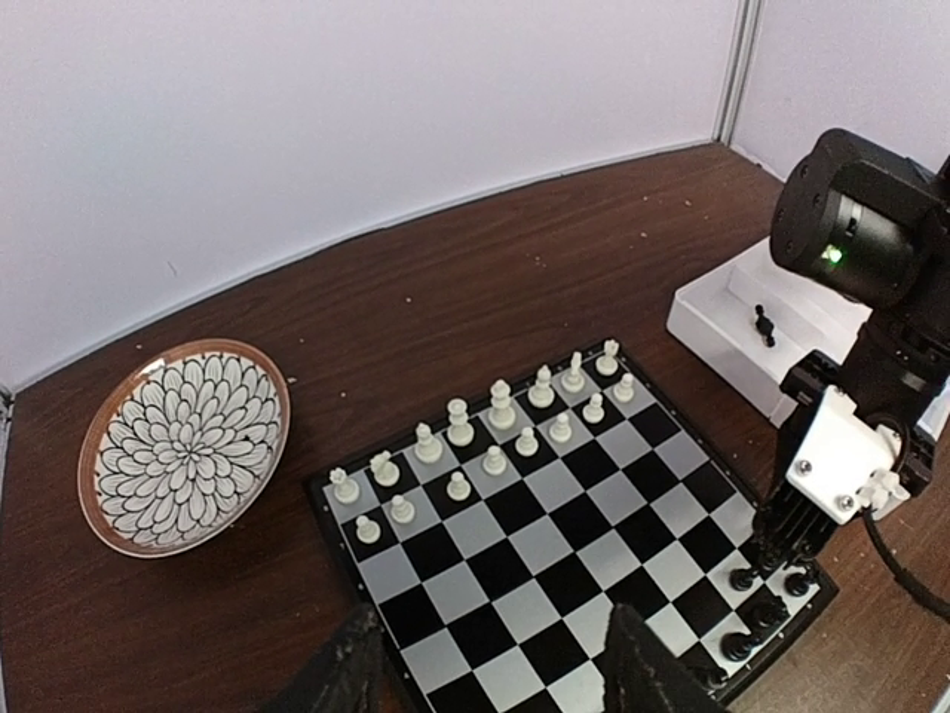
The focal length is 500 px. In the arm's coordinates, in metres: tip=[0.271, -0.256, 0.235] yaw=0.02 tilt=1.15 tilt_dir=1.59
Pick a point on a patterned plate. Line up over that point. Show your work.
Patterned plate: at (186, 443)
Going straight down, the gripper lands at: (495, 698)
Offset right in the picture ≈ -0.263 m
Offset up in the picture ≈ 0.175 m
Picture right, in the arm's axes = (cos(yaw), sin(yaw)) = (cos(0.02), sin(0.02)) = (1.000, 0.020)
Picture up, in the arm's axes = (-sin(yaw), cos(yaw)) = (-0.020, 1.000)
Move = offset right × picture right + offset up × picture up = -0.263 × (1.000, 0.020) + 0.175 × (-0.020, 1.000) = (-0.267, 0.170) m
New position = tip + move = (0.271, -0.256) + (-0.267, 0.170) = (0.004, -0.086) m
Length of the move = √((-0.267)² + 0.170²) = 0.317 m
Lined up to begin with (within 0.02 m)? 0.317 ≥ 0.02, so no
